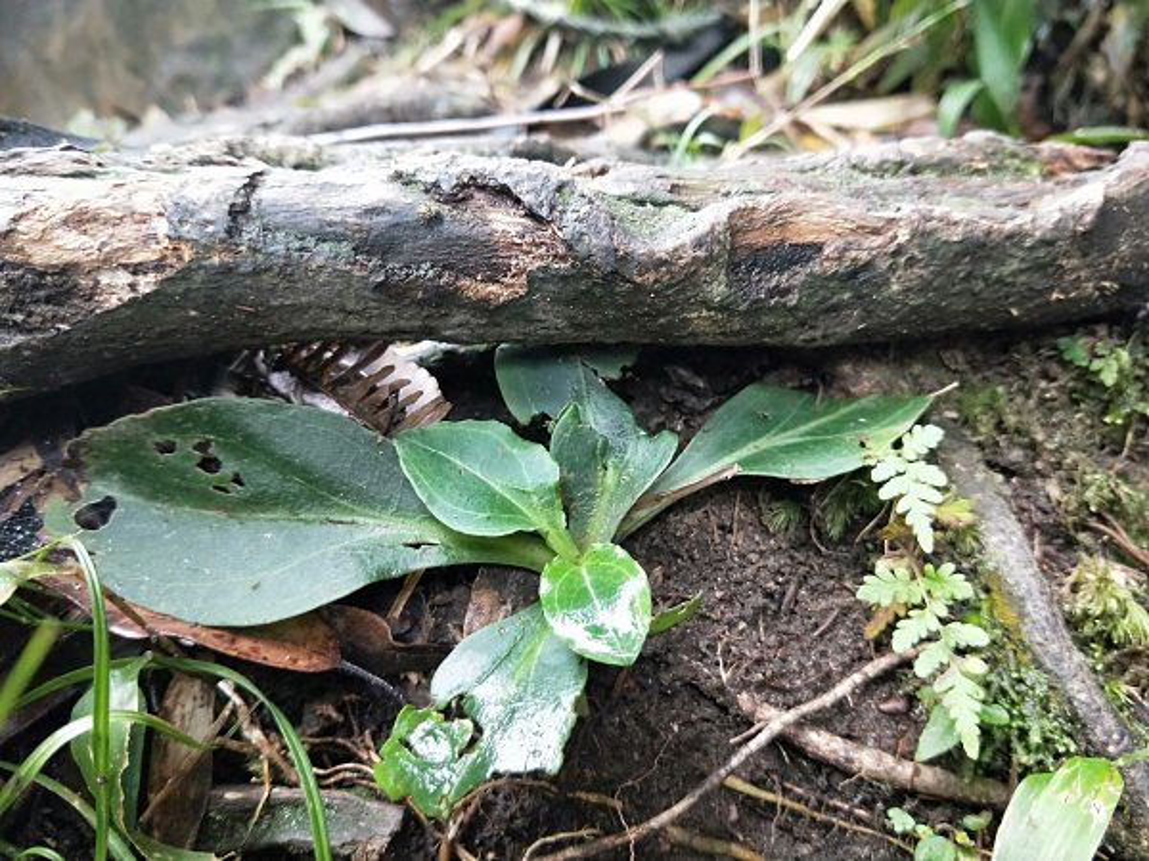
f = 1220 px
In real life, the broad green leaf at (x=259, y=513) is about 11 centimetres long.
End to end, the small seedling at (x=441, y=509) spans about 19 centimetres.
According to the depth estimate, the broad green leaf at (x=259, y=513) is 27 centimetres from the camera.
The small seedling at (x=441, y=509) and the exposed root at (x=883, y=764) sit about 11 centimetres from each other.
